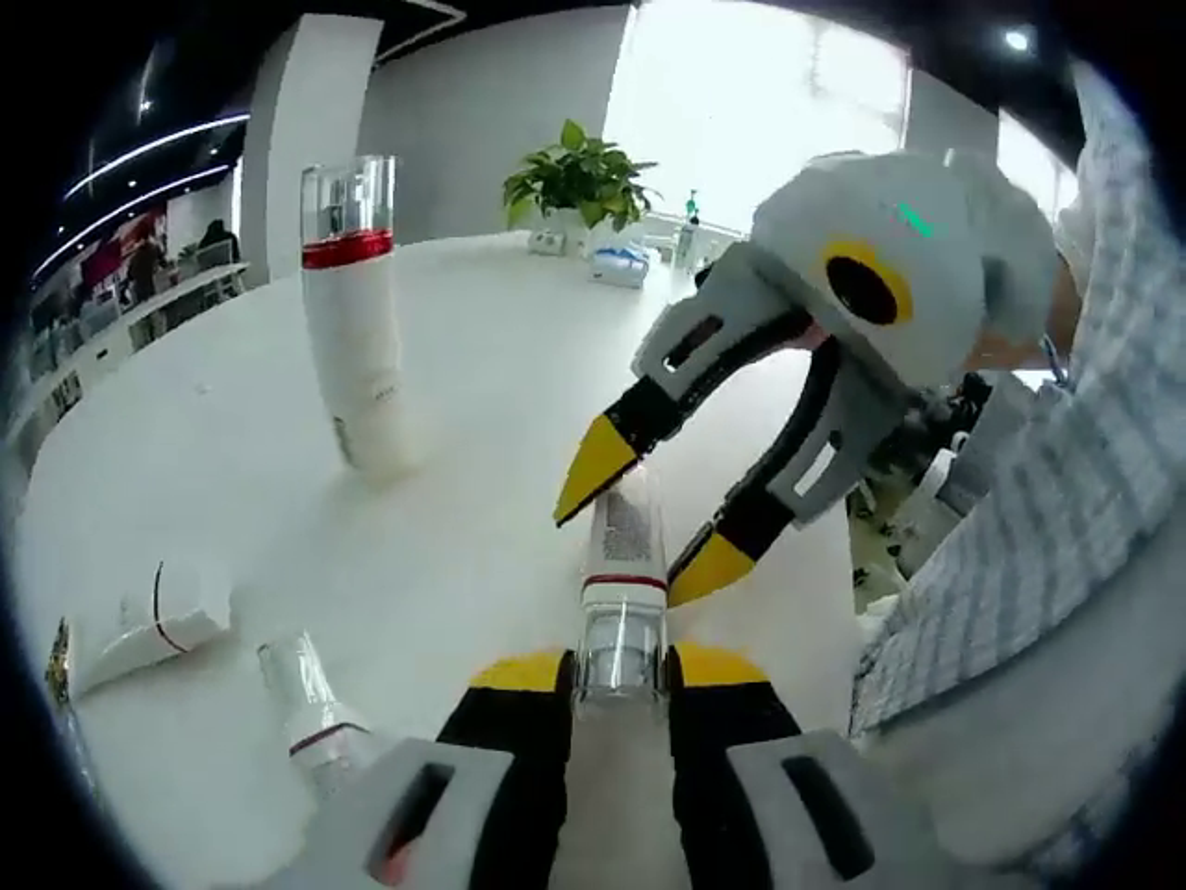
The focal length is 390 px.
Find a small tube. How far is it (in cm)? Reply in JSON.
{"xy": [623, 597], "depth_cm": 11.4}
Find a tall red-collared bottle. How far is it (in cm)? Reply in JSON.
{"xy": [347, 203], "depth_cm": 10.5}
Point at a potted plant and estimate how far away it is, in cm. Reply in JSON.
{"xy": [582, 180], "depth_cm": 76.1}
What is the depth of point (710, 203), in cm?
178.8
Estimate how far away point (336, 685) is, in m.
0.10
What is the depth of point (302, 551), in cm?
14.1
